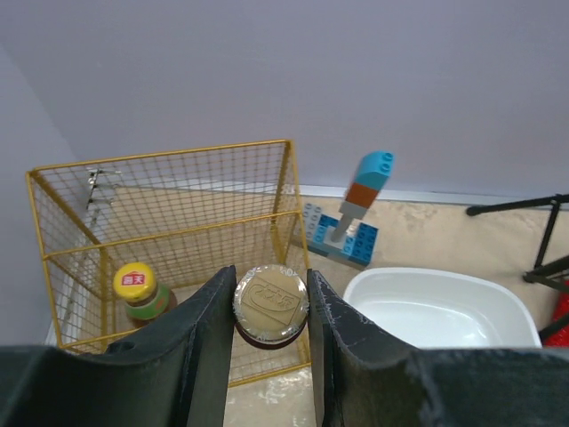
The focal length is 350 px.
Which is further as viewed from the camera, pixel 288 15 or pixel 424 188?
pixel 424 188

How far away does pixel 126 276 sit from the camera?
0.965ft

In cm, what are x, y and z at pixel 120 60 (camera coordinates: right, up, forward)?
(-21.1, 19.4, 42.5)

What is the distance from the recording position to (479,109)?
1.623 ft

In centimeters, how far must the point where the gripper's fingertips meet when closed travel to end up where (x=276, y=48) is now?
35.0

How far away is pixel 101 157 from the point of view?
579 mm

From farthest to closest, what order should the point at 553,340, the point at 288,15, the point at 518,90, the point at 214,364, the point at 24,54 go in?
1. the point at 553,340
2. the point at 518,90
3. the point at 24,54
4. the point at 288,15
5. the point at 214,364

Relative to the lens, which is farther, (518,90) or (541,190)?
(541,190)

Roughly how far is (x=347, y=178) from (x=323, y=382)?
0.558 metres

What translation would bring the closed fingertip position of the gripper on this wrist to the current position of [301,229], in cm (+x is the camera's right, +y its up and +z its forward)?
(2.1, 1.1, 22.6)

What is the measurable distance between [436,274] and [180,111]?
1.425ft

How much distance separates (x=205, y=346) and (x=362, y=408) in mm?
49

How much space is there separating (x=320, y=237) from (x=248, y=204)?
14.5 cm

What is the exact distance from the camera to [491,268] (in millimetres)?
597

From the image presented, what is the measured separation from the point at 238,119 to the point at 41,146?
0.281 metres

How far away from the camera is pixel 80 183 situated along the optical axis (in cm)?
56.6

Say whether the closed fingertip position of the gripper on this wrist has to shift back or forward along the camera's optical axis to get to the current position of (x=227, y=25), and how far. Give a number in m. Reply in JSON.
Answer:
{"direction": "forward", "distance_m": 0.241}

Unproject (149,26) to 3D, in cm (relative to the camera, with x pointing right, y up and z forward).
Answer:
(-15.9, 21.5, 38.9)

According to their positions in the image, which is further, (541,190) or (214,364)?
(541,190)

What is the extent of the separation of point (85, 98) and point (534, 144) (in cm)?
68.6

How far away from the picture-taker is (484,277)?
58.6 centimetres

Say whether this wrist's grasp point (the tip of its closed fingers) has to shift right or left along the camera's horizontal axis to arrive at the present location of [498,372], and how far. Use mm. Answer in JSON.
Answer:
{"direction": "right", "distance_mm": 28}

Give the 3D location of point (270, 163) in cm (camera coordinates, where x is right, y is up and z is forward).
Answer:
(-3.3, 9.1, 59.3)

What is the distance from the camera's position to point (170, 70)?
0.440 metres

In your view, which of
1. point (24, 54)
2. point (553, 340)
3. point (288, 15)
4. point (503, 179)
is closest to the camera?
point (288, 15)

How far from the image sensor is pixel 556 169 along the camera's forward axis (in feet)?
1.999

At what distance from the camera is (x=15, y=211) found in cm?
43.5
